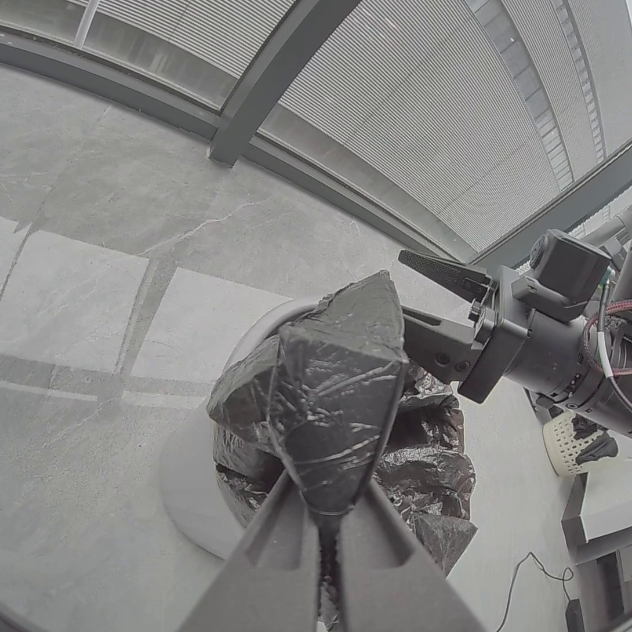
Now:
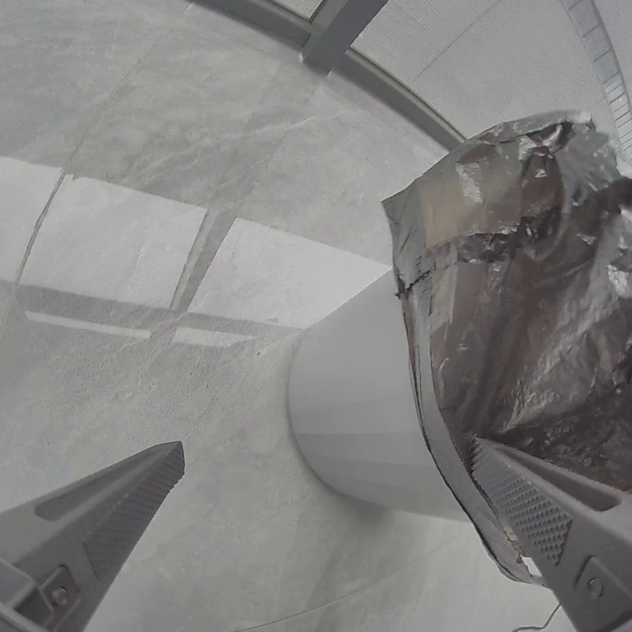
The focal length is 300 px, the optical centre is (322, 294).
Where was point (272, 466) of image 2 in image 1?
[152, 527]
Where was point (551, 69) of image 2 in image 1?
[454, 134]
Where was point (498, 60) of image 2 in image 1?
[400, 132]
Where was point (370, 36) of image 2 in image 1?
[279, 117]
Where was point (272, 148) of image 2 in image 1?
[161, 263]
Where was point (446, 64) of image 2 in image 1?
[349, 141]
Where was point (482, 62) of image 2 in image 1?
[385, 136]
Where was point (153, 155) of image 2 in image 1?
[58, 288]
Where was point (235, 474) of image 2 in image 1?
[124, 531]
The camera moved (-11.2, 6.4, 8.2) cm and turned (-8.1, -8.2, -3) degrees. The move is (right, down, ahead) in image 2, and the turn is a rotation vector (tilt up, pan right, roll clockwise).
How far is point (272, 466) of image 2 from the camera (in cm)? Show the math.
Match in image 1: (152, 527)
Lens distortion: too large to triangulate
Depth ~ 20.9 cm
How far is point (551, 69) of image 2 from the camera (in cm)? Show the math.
Match in image 1: (454, 134)
Lens distortion: too large to triangulate
Depth ~ 61.3 cm
